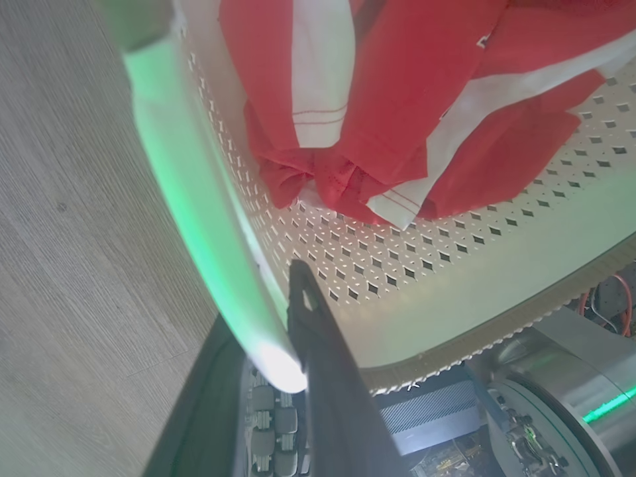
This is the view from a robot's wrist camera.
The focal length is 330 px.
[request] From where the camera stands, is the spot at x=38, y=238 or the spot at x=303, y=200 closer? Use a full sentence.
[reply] Between the spot at x=303, y=200 and the spot at x=38, y=238, the nearer to the camera turns out to be the spot at x=303, y=200.
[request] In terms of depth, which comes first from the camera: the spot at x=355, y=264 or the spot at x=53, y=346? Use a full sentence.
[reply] Looking at the spot at x=355, y=264 and the spot at x=53, y=346, what sits nearer the lens is the spot at x=355, y=264.
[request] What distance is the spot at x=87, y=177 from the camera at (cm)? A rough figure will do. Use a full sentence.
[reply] The z-distance from the camera to the spot at x=87, y=177 is 32 cm.
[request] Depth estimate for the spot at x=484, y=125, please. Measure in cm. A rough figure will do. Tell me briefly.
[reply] The spot at x=484, y=125 sits 19 cm from the camera.
